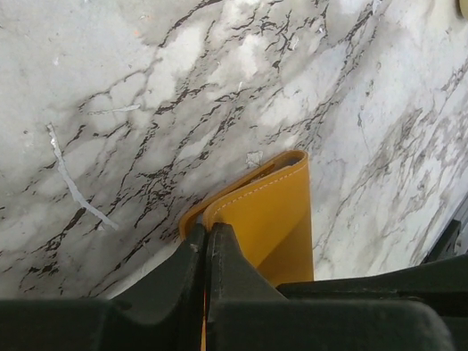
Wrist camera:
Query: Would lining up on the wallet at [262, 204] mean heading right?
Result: Yep
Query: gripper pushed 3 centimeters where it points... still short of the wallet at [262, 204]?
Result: Nope
